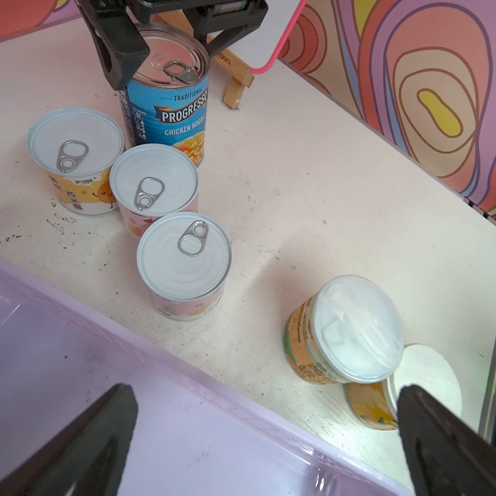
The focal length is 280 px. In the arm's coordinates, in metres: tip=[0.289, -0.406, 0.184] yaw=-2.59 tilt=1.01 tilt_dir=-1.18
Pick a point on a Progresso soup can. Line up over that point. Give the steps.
Progresso soup can: pixel (163, 97)
Where the gripper would land: (217, 408)
Offset right in the image ≈ -0.075 m
Offset up in the image ≈ 0.218 m
Image right, in the arm's axes = (cos(yaw), sin(yaw)) = (cos(-2.59), sin(-2.59)) = (-0.852, -0.524)
Image up, in the arm's axes = (-sin(yaw), cos(yaw)) = (0.524, -0.852)
Move = offset right × image right + offset up × image up = -0.075 × (-0.852, -0.524) + 0.218 × (0.524, -0.852) = (0.178, -0.146) m
Goal = tip + move = (0.289, -0.406) + (0.178, -0.146) = (0.467, -0.552) m
Length of the move = √(0.178² + (-0.146)²) = 0.230 m
Lined up before moving (within 0.02 m)? 0.230 ≥ 0.02, so no
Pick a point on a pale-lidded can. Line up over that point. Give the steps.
Pale-lidded can: pixel (75, 140)
Where the gripper would land: (217, 408)
Offset right in the image ≈ -0.147 m
Offset up in the image ≈ 0.194 m
Image right, in the arm's axes = (cos(yaw), sin(yaw)) = (cos(-2.59), sin(-2.59)) = (-0.852, -0.524)
Image up, in the arm's axes = (-sin(yaw), cos(yaw)) = (0.524, -0.852)
Move = offset right × image right + offset up × image up = -0.147 × (-0.852, -0.524) + 0.194 × (0.524, -0.852) = (0.227, -0.088) m
Goal = tip + move = (0.289, -0.406) + (0.227, -0.088) = (0.516, -0.494) m
Length of the move = √(0.227² + (-0.088)²) = 0.243 m
Lined up before moving (within 0.02 m)? 0.243 ≥ 0.02, so no
